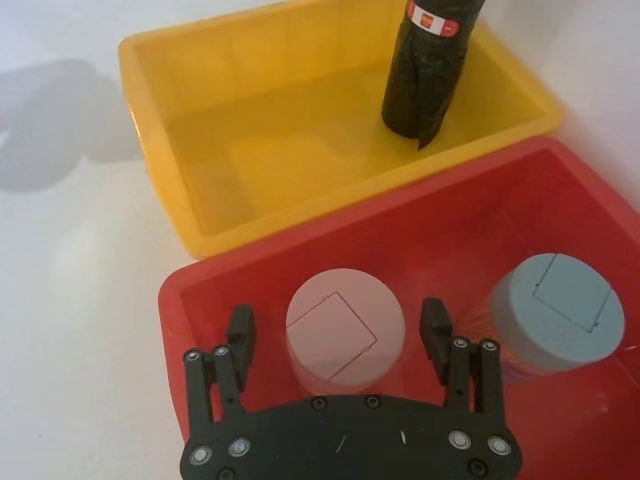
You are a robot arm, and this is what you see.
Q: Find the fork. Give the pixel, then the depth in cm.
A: There isn't a fork in this view.
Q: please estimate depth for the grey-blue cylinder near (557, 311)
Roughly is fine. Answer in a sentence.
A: In camera coordinates, the grey-blue cylinder near (557, 311) has a depth of 16 cm.
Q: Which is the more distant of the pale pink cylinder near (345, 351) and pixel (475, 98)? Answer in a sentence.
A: In terms of distance to the camera, between the pale pink cylinder near (345, 351) and pixel (475, 98) the larger belongs to pixel (475, 98).
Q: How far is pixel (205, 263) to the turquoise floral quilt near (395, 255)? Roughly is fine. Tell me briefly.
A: I can't spot any turquoise floral quilt.
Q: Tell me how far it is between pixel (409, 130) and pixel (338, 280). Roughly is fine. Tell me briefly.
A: Going straight from pixel (409, 130) to pixel (338, 280) covers 17 cm.
